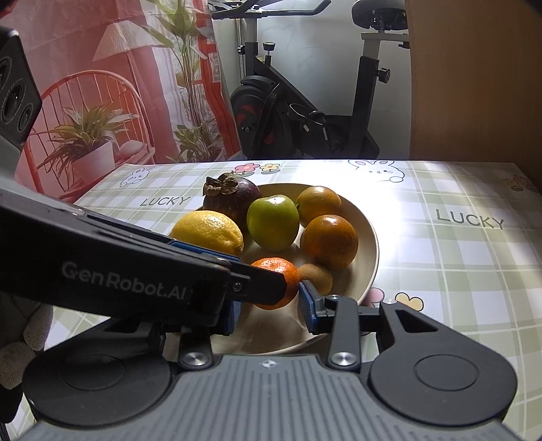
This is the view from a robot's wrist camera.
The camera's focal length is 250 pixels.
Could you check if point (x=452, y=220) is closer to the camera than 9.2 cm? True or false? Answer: false
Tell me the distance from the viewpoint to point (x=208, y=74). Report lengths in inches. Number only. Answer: 36.1
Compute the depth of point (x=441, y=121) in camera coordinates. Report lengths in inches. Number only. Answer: 13.9
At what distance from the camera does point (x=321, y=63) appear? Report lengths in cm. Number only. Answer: 102.6
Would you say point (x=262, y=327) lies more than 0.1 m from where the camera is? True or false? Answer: true
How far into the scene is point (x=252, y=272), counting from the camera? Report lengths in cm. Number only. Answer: 9.6
